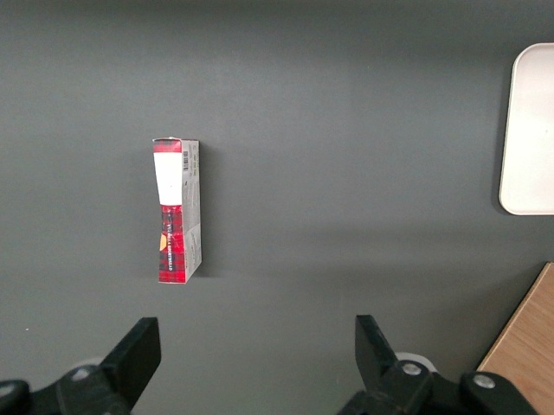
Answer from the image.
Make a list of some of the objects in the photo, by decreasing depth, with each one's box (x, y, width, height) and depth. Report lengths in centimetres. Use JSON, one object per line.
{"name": "white tray", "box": [499, 43, 55, 172], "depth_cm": 53.6}
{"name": "red and white box", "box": [153, 137, 49, 147], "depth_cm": 43.5}

